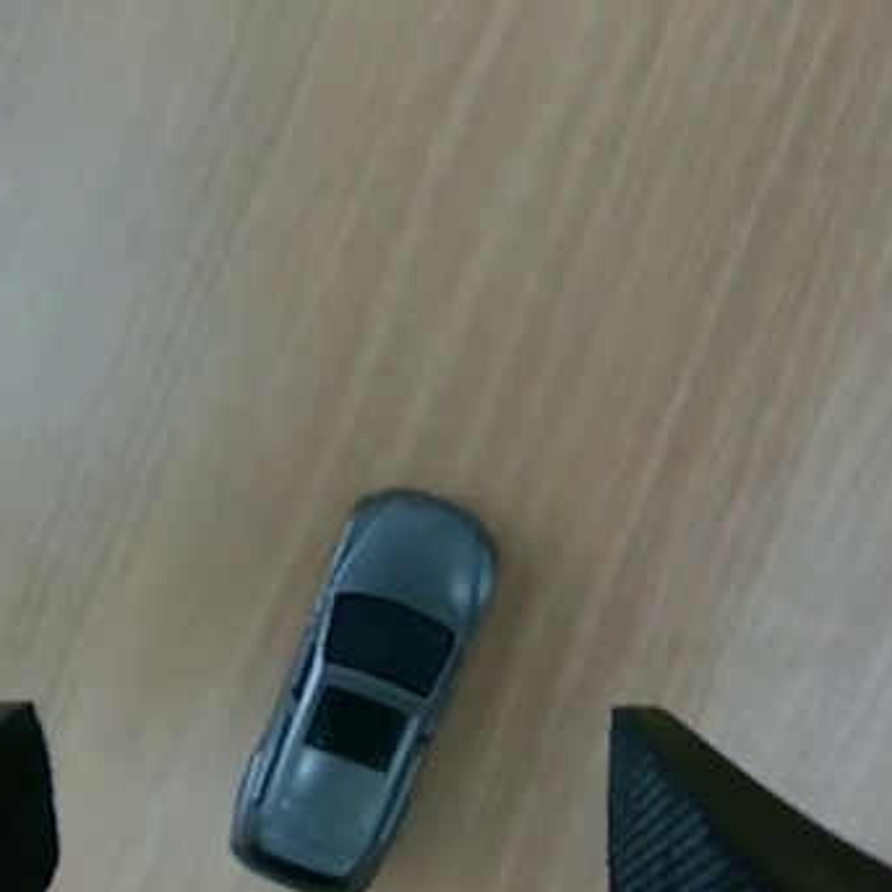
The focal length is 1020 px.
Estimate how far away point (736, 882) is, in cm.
7.8
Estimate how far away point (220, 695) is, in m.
0.179
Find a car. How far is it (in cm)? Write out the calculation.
Pixel: (337, 760)
Endpoints: (288, 885), (443, 498)
Apparent size = √((443 - 288)² + (885 - 498)²) = 417 px
Actual size ≈ 6.8 cm
Depth = focal length · actual size / apparent size = 1020 · 6.8 / 417 = 16.6 cm
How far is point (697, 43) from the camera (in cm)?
17.5
